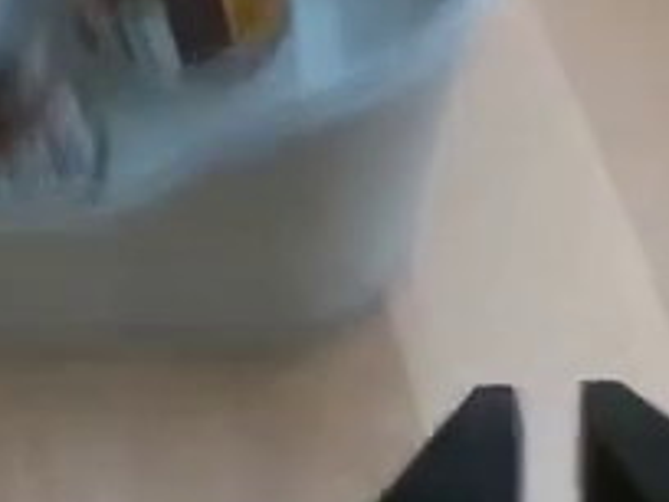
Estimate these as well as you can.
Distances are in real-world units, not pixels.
Between point <359, 211> and point <323, 175>, the distance is 1.6 centimetres.
Between point <191, 382> and point <214, 460>, the distance is 1.4 centimetres.
Between point <654, 398> and point <221, 480>, the distance is 7.2 centimetres.
The depth at point <654, 398> is 17.3 centimetres.
The distance from the camera to point <191, 382> is 17.8 centimetres.
The camera is separated from point <359, 211> by 13.7 centimetres.
Point <323, 175> appears at a camera distance of 12.2 centimetres.
